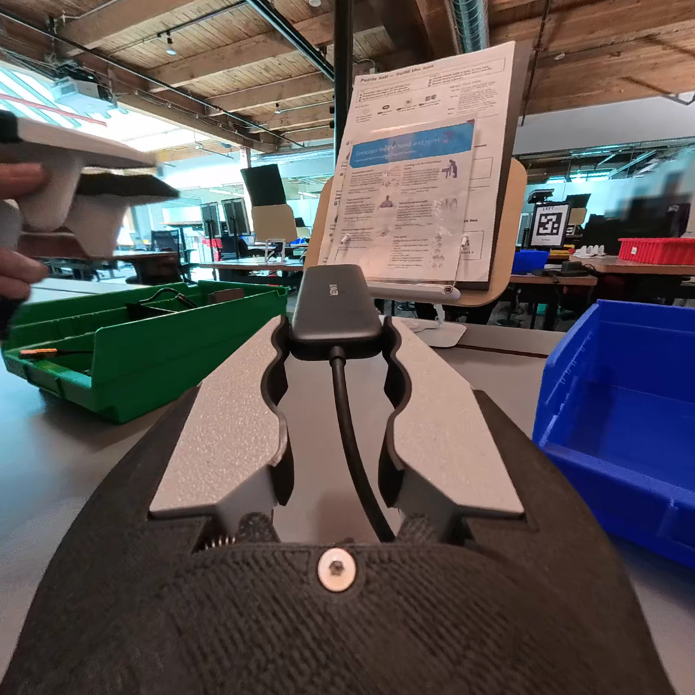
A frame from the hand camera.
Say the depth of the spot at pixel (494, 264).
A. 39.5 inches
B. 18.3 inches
B
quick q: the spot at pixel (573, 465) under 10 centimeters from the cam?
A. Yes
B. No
B
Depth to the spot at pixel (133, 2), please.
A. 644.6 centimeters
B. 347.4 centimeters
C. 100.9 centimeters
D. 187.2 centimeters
B
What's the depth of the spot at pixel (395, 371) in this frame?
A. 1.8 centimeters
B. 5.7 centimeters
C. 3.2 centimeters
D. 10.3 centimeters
D
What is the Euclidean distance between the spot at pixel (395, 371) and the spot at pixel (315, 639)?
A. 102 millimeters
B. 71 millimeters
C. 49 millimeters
B
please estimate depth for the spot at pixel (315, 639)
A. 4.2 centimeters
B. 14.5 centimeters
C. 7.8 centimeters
A
